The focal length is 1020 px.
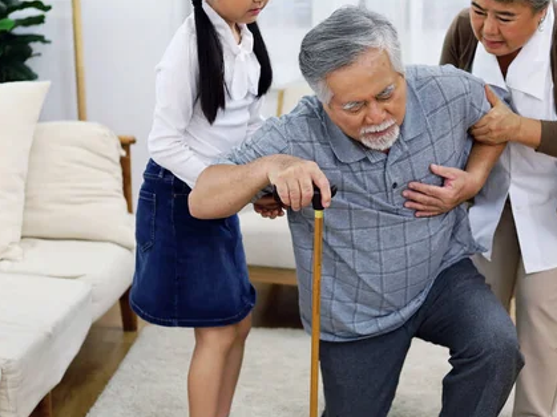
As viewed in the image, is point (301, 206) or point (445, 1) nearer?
point (301, 206)

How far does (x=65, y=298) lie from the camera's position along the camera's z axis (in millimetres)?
2667

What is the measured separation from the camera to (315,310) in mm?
2062

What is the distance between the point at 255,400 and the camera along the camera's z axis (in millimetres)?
2877

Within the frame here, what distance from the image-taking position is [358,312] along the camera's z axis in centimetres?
234

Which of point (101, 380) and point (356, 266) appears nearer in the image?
point (356, 266)

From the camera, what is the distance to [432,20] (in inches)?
159

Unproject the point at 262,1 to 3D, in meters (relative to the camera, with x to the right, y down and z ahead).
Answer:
(-0.03, -0.45, 2.19)

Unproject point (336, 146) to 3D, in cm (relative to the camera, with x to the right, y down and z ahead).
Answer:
(13, -13, 219)

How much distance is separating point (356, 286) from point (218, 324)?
324 millimetres

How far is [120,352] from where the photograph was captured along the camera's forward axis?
329 centimetres

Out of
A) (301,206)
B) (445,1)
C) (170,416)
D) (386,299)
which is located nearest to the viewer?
(301,206)

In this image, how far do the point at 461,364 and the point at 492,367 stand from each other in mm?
74

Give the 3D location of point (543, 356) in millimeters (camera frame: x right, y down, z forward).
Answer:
(635, 356, 2432)

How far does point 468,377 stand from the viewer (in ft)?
7.31

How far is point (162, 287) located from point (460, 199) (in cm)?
70

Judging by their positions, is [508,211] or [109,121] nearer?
[508,211]

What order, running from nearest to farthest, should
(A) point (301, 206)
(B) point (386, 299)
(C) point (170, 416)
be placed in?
(A) point (301, 206) → (B) point (386, 299) → (C) point (170, 416)

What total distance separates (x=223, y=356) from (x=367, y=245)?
423mm

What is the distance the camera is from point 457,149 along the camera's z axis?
2283 millimetres

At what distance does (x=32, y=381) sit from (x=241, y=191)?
0.71 meters

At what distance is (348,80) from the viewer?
2.01 meters

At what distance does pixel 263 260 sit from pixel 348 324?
1114 mm
